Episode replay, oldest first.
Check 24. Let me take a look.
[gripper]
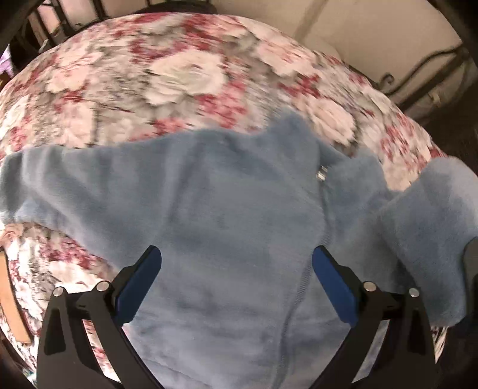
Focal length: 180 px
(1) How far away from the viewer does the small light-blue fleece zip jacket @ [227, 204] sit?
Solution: 22.1 centimetres
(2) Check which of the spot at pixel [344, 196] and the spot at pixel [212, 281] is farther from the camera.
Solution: the spot at pixel [344, 196]
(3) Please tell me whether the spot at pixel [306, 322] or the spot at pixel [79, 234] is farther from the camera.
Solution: the spot at pixel [306, 322]
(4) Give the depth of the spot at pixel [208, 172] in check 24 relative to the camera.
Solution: 21.9 centimetres
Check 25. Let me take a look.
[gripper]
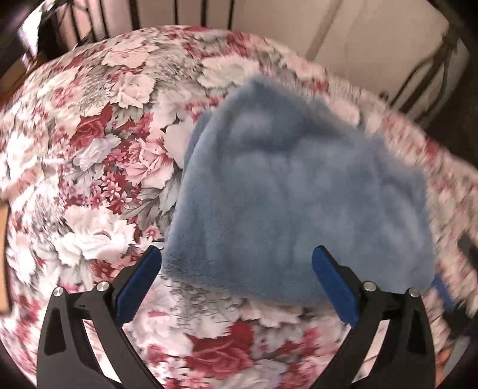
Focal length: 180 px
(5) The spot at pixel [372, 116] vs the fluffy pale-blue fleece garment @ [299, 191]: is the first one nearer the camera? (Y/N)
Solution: N
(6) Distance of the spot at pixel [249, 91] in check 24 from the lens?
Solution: 22.9 centimetres
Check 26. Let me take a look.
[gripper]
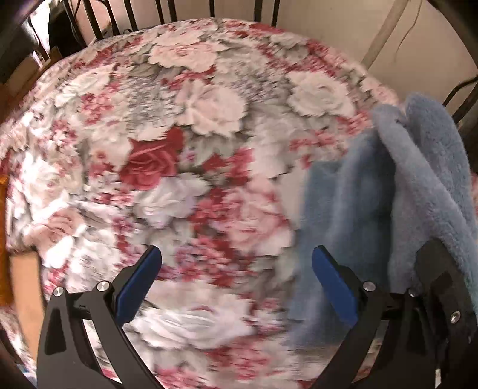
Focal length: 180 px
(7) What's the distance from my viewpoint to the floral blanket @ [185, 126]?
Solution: 18.8 centimetres
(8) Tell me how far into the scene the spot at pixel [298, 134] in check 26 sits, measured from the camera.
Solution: 19.7 centimetres
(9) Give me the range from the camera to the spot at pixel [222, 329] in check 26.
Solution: 13.8 centimetres
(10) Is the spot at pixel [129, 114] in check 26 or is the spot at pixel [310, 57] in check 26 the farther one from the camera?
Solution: the spot at pixel [310, 57] in check 26
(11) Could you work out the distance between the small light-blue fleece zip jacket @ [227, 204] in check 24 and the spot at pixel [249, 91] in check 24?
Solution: 16.0 centimetres
